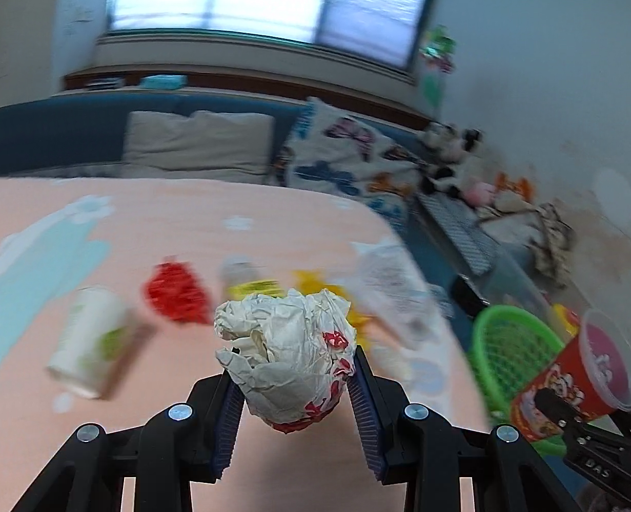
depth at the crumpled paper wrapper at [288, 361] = 85 millimetres
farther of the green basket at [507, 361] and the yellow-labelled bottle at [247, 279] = The green basket
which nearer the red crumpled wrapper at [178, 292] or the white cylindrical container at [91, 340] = The white cylindrical container
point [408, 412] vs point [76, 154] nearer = Point [408, 412]
